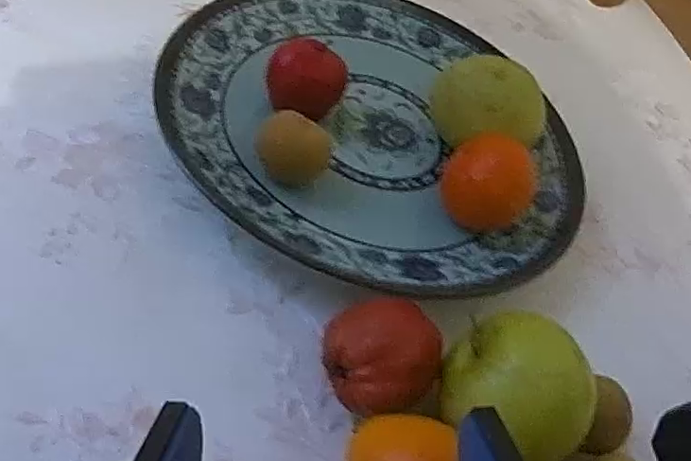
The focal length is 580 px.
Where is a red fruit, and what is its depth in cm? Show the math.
Pixel: (304, 72)
Opposite edges: (268, 65), (344, 88)
Size in pixels = sqrt((344 - 268)^2 + (88 - 65)^2) = 79 px
Actual size ≈ 2.9 cm
Distance = focal length * actual size / size in pixels = 580 * 2.9 / 79 = 21.3 cm
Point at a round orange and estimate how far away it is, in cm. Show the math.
Pixel: (489, 183)
Opposite edges: (477, 134), (499, 229)
Size in pixels = sqrt((499 - 477)^2 + (229 - 134)^2) = 98 px
Actual size ≈ 3.4 cm
Distance = focal length * actual size / size in pixels = 580 * 3.4 / 98 = 20.1 cm
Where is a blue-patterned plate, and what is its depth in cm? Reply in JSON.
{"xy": [373, 225], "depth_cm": 20.1}
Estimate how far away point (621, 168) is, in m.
0.272
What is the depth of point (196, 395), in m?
0.156
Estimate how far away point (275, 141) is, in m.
0.186
